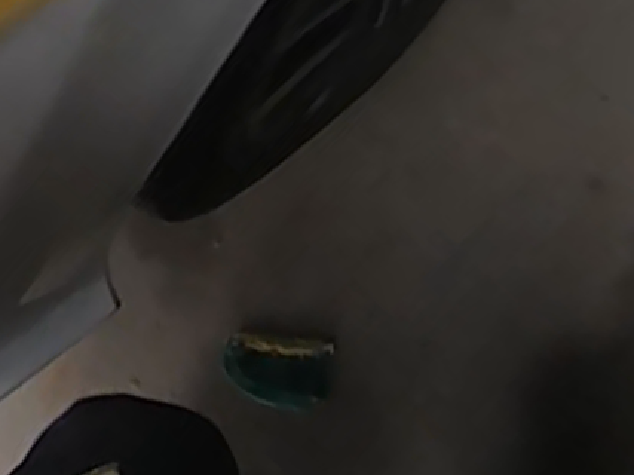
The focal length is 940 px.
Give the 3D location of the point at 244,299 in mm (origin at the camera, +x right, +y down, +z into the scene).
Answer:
(-70, 59, 897)

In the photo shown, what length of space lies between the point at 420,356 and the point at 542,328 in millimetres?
131

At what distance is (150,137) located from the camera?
395mm

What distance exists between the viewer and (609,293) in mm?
976

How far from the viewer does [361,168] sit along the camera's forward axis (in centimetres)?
94.9

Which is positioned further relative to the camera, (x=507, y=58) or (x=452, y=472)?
(x=507, y=58)

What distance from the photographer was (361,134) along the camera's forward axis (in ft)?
3.127

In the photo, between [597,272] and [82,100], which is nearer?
[82,100]

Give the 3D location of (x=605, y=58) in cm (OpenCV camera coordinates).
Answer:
(29.1, -18.1, 102.5)

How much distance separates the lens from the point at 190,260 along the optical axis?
0.896 metres

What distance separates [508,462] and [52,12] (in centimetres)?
75.7

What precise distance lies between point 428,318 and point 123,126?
60.1 centimetres

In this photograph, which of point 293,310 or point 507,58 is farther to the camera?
point 507,58

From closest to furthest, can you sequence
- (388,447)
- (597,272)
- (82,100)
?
(82,100)
(388,447)
(597,272)

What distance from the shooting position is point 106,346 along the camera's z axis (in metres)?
0.861

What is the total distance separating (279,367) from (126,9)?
61.7 centimetres

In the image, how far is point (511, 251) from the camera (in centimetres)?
95.6

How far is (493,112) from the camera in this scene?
0.995 m

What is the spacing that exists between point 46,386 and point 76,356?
1.57 inches

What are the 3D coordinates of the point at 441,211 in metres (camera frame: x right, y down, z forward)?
(0.121, -0.024, 0.957)

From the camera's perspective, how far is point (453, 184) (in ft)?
3.162

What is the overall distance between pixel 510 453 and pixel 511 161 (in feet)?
0.951

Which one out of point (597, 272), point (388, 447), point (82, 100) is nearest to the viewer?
point (82, 100)
